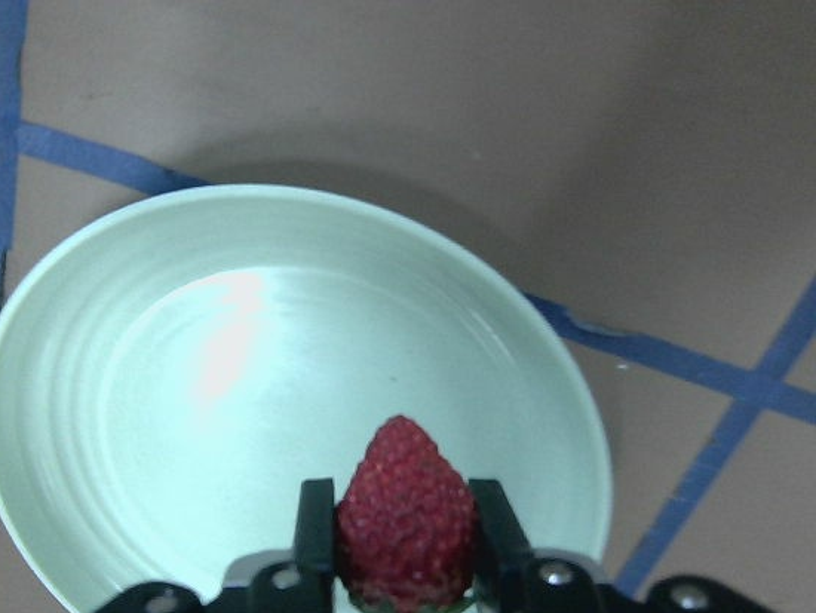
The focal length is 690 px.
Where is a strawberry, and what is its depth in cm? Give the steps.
Position in the image: (405, 515)
Edges: (336, 518), (476, 518)
Span in the image = 476 - 336 = 140 px
Real span ≈ 2.7 cm
Depth = focal length · real span / span in the image = 690 · 2.7 / 140 = 13.3 cm
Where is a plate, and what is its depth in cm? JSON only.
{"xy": [208, 352], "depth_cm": 21.8}
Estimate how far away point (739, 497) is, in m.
0.227
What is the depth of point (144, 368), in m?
0.223
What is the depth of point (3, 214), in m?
0.213
